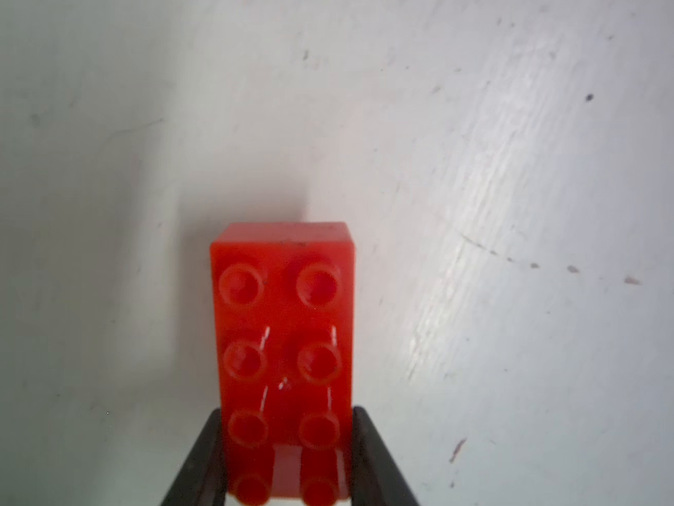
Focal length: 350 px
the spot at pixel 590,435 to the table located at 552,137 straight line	3.8 inches
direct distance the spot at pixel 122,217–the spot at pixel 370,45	3.7 inches
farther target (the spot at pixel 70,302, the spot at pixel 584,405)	the spot at pixel 584,405
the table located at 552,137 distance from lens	4.4 inches
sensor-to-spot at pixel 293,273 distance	3.0 inches
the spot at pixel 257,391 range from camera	3.2 inches
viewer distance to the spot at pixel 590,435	5.4 inches
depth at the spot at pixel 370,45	4.0 inches
